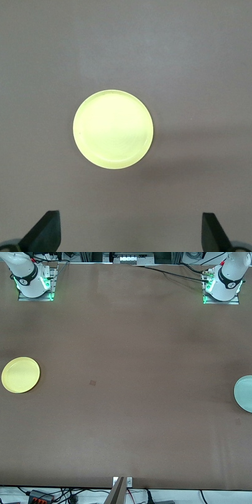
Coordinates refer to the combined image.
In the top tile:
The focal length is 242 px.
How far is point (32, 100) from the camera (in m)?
0.567
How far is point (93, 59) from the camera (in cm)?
54.8
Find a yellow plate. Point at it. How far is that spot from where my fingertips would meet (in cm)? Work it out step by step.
Where the fingertips would meet: pixel (133, 217), depth: about 16.4 cm
Yellow plate: pixel (112, 129), depth: about 56.6 cm
Forward = object depth - fingertip depth = 56.6 - 16.4 = 40.2 cm
Right of the fingertips: about -7.5 cm
Down from the fingertips: about -6.0 cm
Distance = sqrt(forward^2 + right^2 + down^2) = sqrt(40.2^2 + (-7.5)^2 + (-6.0)^2) = 41.3 cm
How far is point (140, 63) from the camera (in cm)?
54.5
